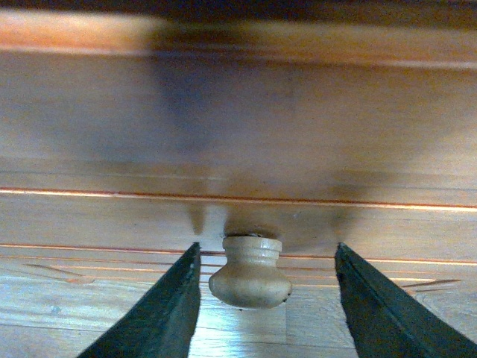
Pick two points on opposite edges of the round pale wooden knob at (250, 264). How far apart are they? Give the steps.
Real size: about 2.2 cm
Edges: (250, 233), (250, 308)
Size in pixels = 308 - 233 = 75 px
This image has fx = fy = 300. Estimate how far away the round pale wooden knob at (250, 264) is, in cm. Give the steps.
Distance from the camera = focal length * real size / size in pixels = 300 * 2.2 / 75 = 8.8 cm
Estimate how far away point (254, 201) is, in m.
0.070
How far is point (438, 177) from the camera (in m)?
0.056
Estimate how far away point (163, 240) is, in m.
0.107
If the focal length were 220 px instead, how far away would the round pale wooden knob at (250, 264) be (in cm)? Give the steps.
Distance from the camera = focal length * real size / size in pixels = 220 * 2.2 / 75 = 6.5 cm
